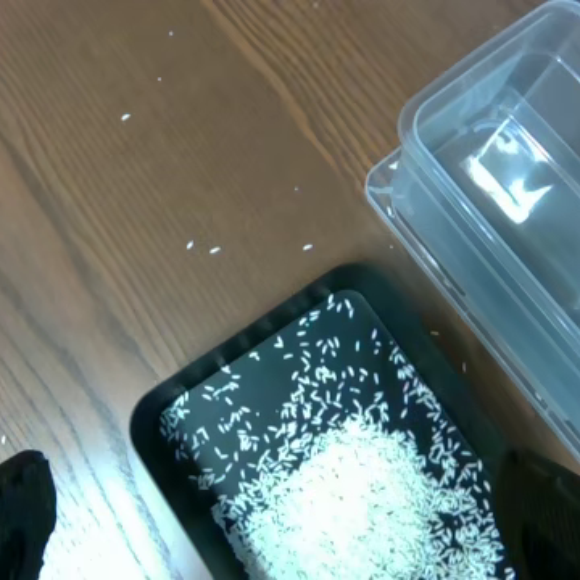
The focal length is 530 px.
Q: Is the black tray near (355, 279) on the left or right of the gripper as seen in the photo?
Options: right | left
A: right
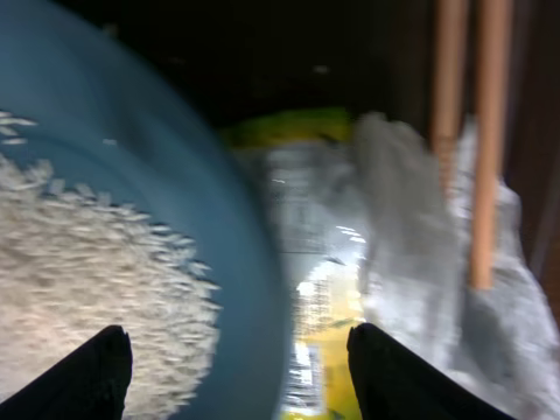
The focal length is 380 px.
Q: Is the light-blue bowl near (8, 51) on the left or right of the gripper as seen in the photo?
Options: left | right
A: left
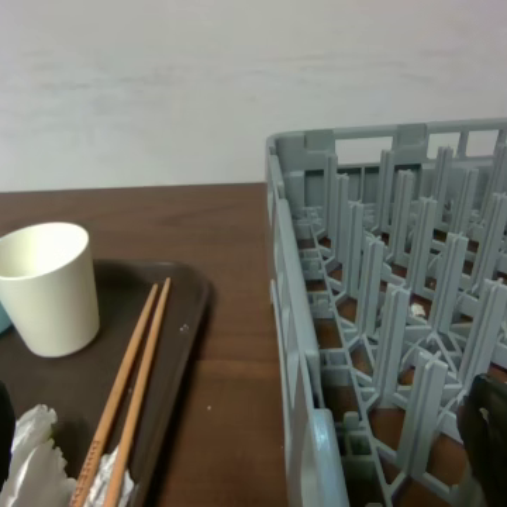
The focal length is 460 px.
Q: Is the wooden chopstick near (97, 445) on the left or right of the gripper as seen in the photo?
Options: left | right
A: left
